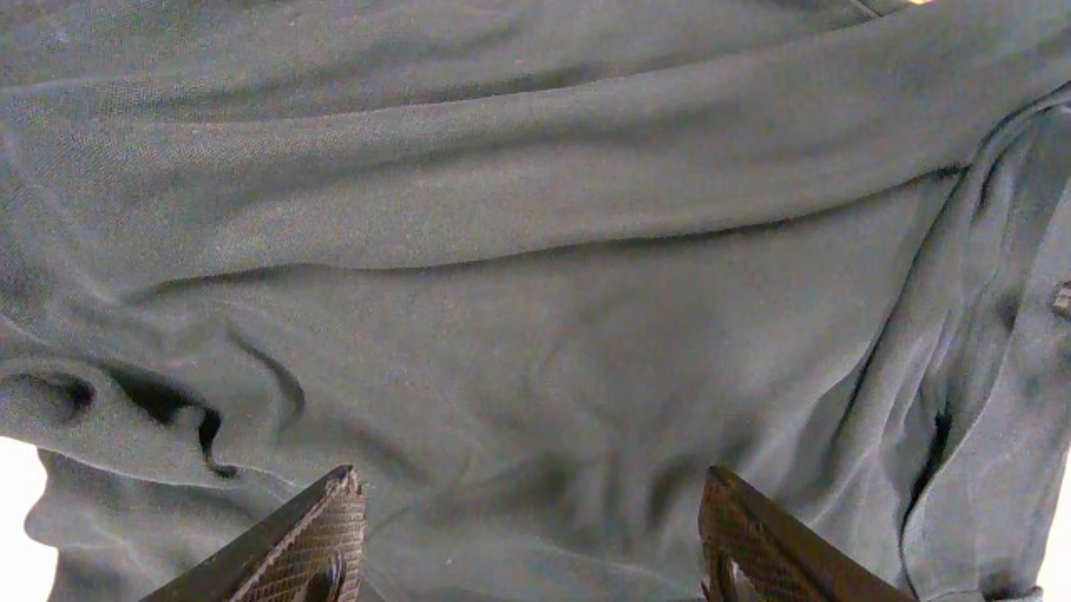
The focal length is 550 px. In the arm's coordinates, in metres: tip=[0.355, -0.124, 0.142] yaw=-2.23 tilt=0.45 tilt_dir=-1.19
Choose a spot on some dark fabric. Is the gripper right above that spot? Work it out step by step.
Dark fabric: pixel (529, 253)
Where the gripper would land: (453, 351)
Gap right in the image ≈ 0.034 m
Gap up in the image ≈ 0.044 m
Image right, in the arm's axes = (cos(yaw), sin(yaw)) = (cos(-2.23), sin(-2.23)) = (-0.612, -0.790)
Image up, in the arm's axes = (-sin(yaw), cos(yaw)) = (0.790, -0.612)
Move = gap right · image right + gap up · image up = 0.034 · (-0.612, -0.790) + 0.044 · (0.790, -0.612) = (0.014, -0.054) m
New position = tip + move = (0.355, -0.124) + (0.014, -0.054) = (0.369, -0.178) m
Distance to move = √(0.014² + (-0.054)²) = 0.056 m
Lined up (within 0.02 m)? 0.056 ≥ 0.02, so no
